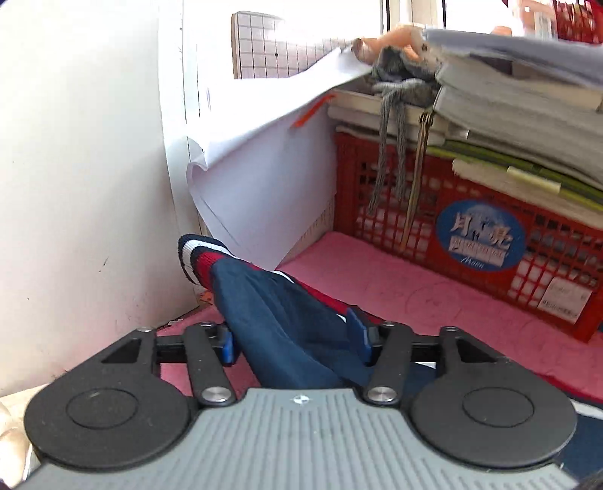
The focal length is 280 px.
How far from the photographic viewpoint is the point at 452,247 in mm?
273

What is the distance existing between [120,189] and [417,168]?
245mm

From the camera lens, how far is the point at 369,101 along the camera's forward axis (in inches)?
10.13

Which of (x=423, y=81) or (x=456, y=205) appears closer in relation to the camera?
(x=423, y=81)

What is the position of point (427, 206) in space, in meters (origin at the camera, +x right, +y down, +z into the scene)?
(0.136, -0.040, 0.280)

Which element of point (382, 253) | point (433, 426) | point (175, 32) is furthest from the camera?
point (382, 253)

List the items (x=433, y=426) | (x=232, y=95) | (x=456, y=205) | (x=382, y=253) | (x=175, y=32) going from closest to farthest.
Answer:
(x=433, y=426), (x=175, y=32), (x=232, y=95), (x=456, y=205), (x=382, y=253)

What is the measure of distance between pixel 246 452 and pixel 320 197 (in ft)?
1.013

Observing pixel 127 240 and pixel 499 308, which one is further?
pixel 499 308

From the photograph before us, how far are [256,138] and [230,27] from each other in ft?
0.396

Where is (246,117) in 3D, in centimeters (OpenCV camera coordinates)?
(-4.1, -9.7, 19.8)

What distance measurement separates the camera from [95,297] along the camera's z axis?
0.559 feet

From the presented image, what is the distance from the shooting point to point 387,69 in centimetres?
30.1

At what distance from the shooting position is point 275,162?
0.882ft

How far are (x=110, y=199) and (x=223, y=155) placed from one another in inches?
3.41

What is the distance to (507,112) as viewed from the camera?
6.42 inches

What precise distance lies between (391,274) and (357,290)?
4.7 centimetres

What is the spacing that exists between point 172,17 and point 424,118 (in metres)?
0.230

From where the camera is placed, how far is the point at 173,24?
15.5 cm

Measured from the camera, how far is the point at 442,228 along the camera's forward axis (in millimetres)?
276

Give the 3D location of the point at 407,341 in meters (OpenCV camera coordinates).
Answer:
(0.036, 0.033, 0.087)

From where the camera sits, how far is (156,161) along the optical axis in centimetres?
18.4
